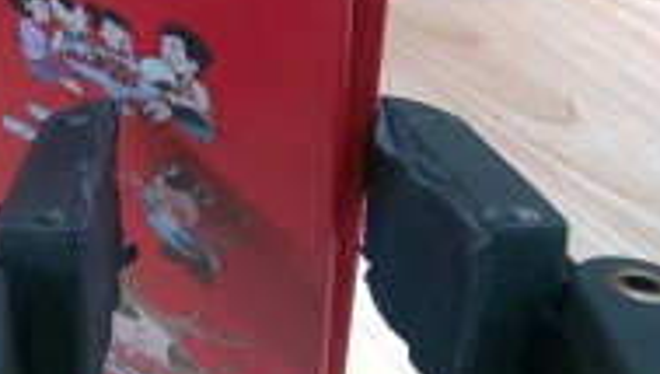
How far is the point at (347, 71) from where the picture was taken?
[A] 142 mm
[B] 79 mm
[B]
Distance from camera to the point at (228, 19): does it exceed 100 mm?
[A] Yes
[B] No
[B]
Looking at this photo, is the point at (246, 302) or the point at (494, 204) farther from where the picture was taken?
[A] the point at (494, 204)
[B] the point at (246, 302)
[B]
What is the true 3D distance from the point at (399, 232) to the point at (494, 204)? Answer in millimetres. Roughly is fine.
15 mm.
